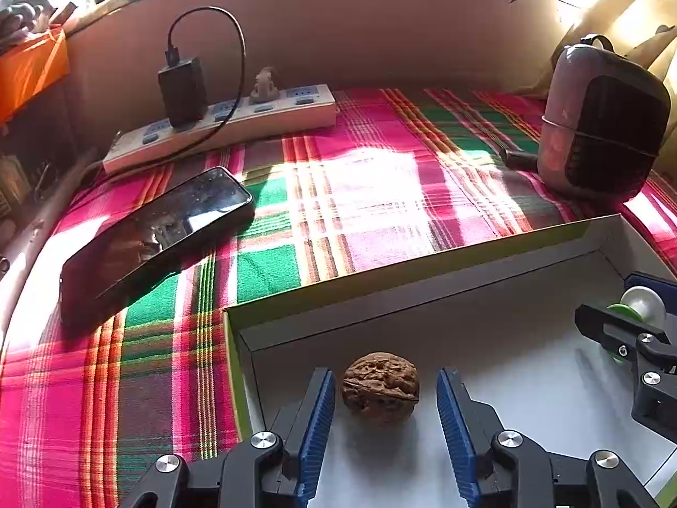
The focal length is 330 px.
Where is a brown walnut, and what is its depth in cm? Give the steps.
Pixel: (381, 388)
Opposite edges: (339, 388), (419, 388)
Apparent size = 419 - 339 = 80 px
True size: about 3.0 cm
Depth = focal length * true size / apparent size = 330 * 3.0 / 80 = 12.4 cm
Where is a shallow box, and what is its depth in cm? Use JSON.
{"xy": [416, 280], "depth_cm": 14.8}
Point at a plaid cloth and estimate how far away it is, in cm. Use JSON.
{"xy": [384, 185], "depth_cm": 23.0}
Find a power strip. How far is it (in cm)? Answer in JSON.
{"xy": [223, 126], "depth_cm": 25.7}
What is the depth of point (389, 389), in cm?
11.5
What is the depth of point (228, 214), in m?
0.191
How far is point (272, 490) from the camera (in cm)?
6.4
